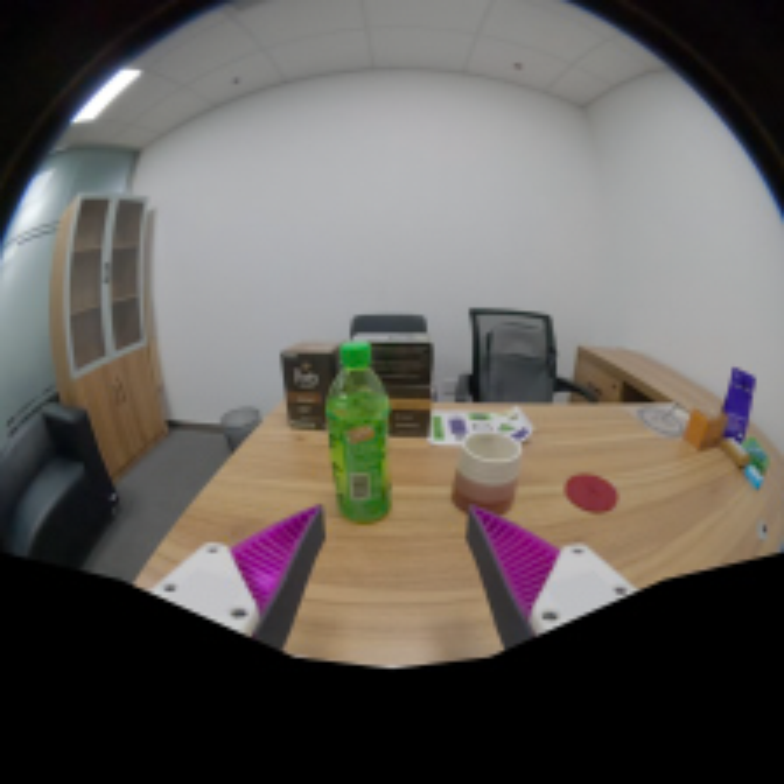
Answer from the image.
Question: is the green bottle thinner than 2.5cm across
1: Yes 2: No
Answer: 2

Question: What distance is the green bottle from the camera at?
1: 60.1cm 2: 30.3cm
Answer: 2

